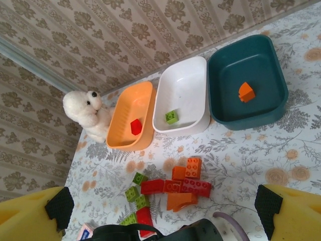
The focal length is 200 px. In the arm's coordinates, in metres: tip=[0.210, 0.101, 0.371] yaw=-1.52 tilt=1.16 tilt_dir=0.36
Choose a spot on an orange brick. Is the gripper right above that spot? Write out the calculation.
Orange brick: pixel (246, 91)
Where the gripper would land: (282, 239)
Error right in the image ≈ 0.028 m (measured in the arm's xy plane; from this camera angle, the point appears left of the landing spot)
Error up in the image ≈ 0.302 m
Image right, in the arm's axes = (cos(yaw), sin(yaw)) = (cos(-1.52), sin(-1.52)) = (0.051, -0.999)
Image up, in the arm's axes = (-sin(yaw), cos(yaw)) = (0.999, 0.051)
Move = error right × image right + error up × image up = 0.028 × (0.051, -0.999) + 0.302 × (0.999, 0.051) = (0.303, -0.013) m
Target = tip + move = (0.210, 0.101) + (0.303, -0.013) = (0.513, 0.088) m
Length of the move = √(0.303² + (-0.013)²) = 0.303 m
Lined up (within 0.02 m)? 0.303 ≥ 0.02, so no
